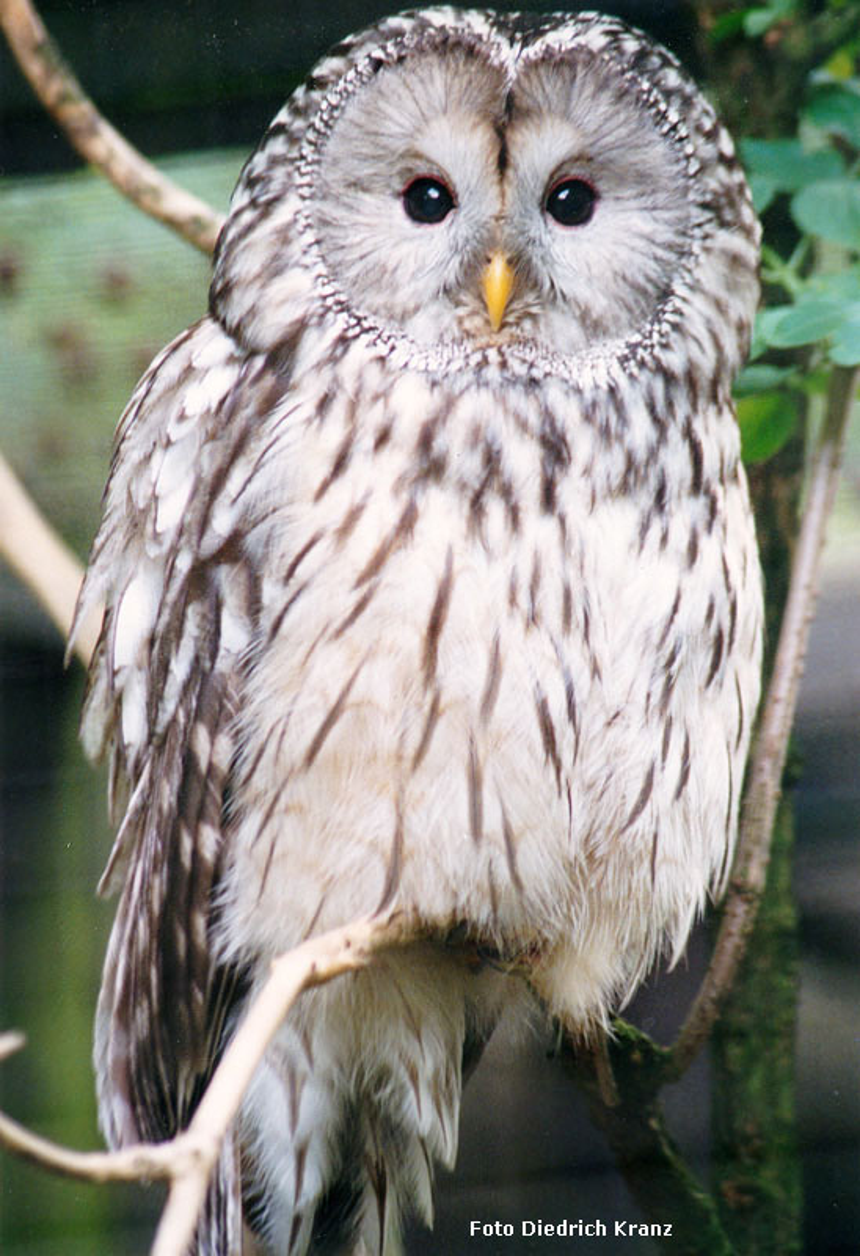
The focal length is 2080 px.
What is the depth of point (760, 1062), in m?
0.709
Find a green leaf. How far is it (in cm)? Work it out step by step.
Pixel: (790, 162)
Opposite edges: (741, 156), (843, 170)
Size in the image = √((843 - 741)² + (170 - 156)²) = 103 px
Actual size ≈ 3.4 cm
Depth = focal length × actual size / size in the image = 2080 × 3.4 / 103 = 68.7 cm
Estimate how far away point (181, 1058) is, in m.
0.627
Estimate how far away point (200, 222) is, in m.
0.695
